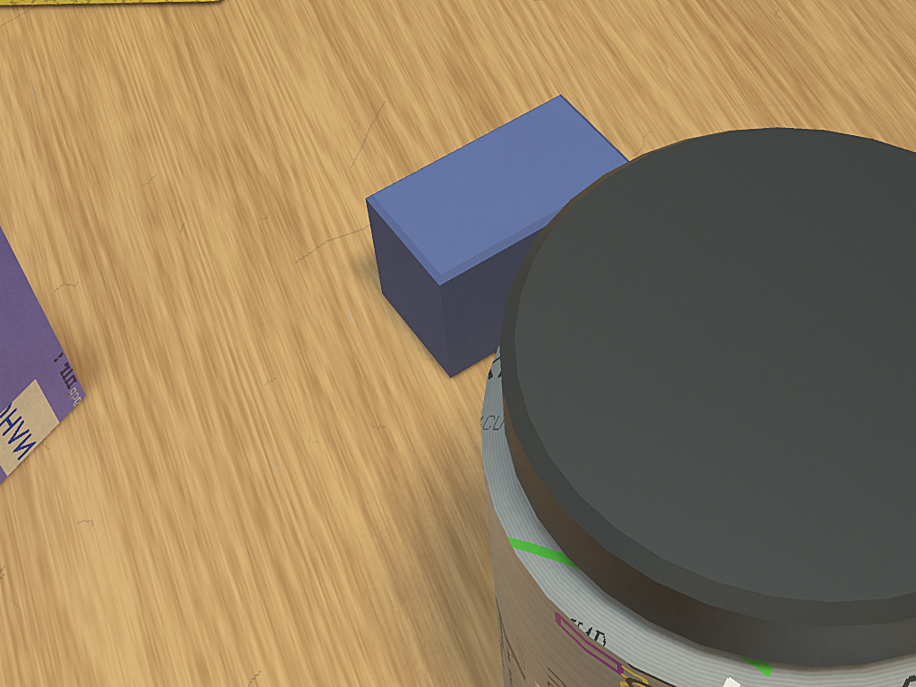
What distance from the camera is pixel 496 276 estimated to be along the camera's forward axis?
29.3 centimetres

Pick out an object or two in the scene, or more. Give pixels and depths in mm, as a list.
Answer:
- block (479, 225): 290 mm

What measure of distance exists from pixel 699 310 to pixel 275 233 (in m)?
0.179

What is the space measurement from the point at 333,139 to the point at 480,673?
146mm

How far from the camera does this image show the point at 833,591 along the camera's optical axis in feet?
0.508

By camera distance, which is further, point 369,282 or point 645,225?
point 369,282

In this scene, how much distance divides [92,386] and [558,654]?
0.531ft

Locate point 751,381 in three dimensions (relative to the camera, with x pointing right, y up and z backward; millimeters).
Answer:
(35, -5, -171)

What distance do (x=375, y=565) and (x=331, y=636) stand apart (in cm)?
1.7

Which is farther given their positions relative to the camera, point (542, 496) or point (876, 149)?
point (876, 149)

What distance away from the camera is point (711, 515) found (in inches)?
6.34

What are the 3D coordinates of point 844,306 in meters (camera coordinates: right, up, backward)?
(0.048, 0.005, -0.177)

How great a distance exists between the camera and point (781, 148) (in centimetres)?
19.2

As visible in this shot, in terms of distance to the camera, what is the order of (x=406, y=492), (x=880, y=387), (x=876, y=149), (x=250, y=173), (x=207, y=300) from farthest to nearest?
(x=250, y=173)
(x=207, y=300)
(x=406, y=492)
(x=876, y=149)
(x=880, y=387)

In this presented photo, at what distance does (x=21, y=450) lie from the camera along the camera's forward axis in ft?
0.996

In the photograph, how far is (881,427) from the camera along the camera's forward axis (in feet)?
0.546

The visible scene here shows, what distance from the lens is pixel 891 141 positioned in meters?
0.344

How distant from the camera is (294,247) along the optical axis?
336mm
